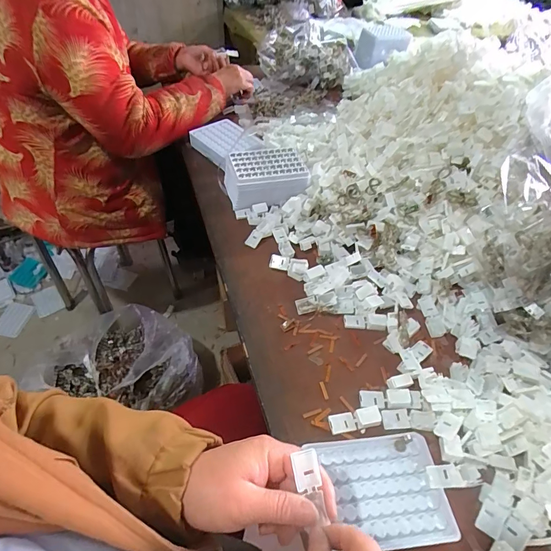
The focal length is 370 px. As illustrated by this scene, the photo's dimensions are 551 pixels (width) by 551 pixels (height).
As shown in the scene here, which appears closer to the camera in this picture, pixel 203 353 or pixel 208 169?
pixel 208 169

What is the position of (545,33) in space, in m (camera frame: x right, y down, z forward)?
(0.783, -0.700, 1.061)

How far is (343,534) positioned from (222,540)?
0.773ft

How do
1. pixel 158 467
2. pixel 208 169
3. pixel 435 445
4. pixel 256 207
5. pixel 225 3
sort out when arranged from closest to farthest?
pixel 158 467 → pixel 435 445 → pixel 256 207 → pixel 208 169 → pixel 225 3

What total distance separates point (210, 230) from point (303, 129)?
398 millimetres

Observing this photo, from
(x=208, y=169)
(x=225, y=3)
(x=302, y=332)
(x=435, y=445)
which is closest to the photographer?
(x=435, y=445)

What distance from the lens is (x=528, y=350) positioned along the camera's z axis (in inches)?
17.77

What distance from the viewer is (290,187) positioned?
628 millimetres

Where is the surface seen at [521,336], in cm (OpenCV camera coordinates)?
(31.2, 7.8, 46.5)

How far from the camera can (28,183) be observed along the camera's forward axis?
0.837 m

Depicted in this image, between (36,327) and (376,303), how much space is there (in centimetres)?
140.6

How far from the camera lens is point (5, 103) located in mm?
759

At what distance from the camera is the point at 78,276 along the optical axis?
1570 millimetres

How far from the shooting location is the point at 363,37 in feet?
3.885

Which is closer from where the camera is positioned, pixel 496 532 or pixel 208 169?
pixel 496 532

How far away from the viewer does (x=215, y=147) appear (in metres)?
0.755

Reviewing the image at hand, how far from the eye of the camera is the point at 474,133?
0.652 metres

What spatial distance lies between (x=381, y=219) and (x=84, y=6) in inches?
25.29

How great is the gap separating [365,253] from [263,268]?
0.506 feet

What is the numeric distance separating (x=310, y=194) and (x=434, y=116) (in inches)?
12.50

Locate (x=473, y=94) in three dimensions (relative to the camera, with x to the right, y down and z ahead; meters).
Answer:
(0.361, -0.330, 0.669)

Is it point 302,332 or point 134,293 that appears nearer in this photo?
point 302,332

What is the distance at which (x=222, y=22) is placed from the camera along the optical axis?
5.213 feet
